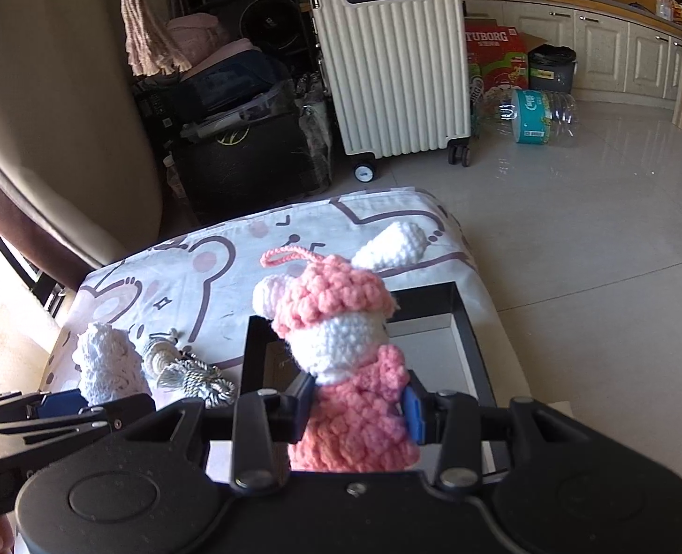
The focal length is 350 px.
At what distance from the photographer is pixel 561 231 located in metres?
0.644

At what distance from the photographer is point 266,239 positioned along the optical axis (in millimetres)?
522

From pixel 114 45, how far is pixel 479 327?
3.815 feet

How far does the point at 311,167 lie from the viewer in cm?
84.0

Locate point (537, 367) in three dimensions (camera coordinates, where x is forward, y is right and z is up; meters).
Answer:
(0.465, 0.302, -0.137)

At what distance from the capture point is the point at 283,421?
94mm

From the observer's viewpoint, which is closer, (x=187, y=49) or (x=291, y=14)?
(x=187, y=49)

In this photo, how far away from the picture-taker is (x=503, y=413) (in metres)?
0.085

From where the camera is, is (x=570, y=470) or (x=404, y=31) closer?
(x=570, y=470)

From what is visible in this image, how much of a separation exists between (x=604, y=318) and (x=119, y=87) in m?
1.280

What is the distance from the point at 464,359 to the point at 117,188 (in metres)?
0.815

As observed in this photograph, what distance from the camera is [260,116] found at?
2.596 feet

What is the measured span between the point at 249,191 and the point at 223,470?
0.700m

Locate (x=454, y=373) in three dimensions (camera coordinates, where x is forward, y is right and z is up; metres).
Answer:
(0.309, 0.106, -0.091)

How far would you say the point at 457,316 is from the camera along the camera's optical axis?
307 mm

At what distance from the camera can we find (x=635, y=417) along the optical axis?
355 mm

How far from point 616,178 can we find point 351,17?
81.7cm

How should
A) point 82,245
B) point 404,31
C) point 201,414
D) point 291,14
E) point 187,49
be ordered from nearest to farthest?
point 201,414 < point 82,245 < point 404,31 < point 187,49 < point 291,14

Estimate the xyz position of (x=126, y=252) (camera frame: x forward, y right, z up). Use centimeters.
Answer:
(66.1, -47.0, 5.7)

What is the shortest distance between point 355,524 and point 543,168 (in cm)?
100.5

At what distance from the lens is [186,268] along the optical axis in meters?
0.524

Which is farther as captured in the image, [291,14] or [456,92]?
[291,14]

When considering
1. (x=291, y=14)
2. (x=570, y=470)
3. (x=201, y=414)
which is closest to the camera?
(x=570, y=470)
